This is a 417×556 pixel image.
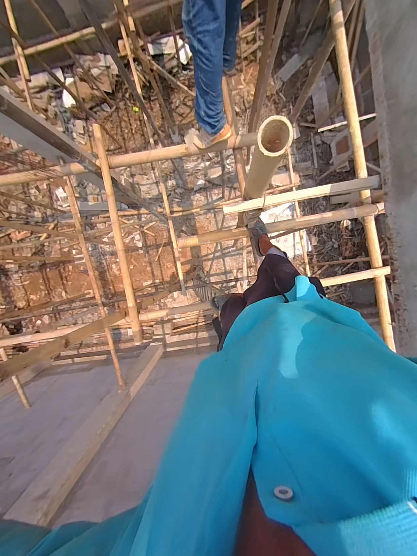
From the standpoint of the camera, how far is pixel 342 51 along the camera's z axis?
4.250 feet

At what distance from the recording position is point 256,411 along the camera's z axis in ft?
0.692

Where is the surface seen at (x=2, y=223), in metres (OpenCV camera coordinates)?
(-2.022, -0.540, 2.052)

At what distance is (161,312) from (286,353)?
1277 millimetres

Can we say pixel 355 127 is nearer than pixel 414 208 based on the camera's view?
No

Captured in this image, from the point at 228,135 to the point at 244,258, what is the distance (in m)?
1.802

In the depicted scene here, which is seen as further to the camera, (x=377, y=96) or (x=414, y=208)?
(x=377, y=96)

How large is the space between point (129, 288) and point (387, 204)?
1.349m

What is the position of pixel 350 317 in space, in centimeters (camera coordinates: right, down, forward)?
(24.9, 6.9, 36.6)

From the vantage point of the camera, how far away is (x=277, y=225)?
136.5cm

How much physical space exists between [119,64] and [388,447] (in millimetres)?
2869

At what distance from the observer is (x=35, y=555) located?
0.893 feet

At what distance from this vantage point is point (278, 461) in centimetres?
15.7

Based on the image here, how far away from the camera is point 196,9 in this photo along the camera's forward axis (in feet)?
2.578

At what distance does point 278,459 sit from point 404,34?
88.7 cm

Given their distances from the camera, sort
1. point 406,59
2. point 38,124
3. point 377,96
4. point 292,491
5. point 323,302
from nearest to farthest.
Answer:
point 292,491
point 323,302
point 406,59
point 377,96
point 38,124

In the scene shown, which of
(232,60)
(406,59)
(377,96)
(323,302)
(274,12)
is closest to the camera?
(323,302)

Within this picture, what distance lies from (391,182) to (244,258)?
2293mm

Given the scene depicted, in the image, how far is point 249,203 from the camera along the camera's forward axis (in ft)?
2.251

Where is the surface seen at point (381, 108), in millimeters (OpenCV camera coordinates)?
(488, -478, 588)

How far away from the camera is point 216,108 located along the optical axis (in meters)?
1.068

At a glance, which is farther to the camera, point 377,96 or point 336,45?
point 336,45

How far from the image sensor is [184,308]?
1.451 meters
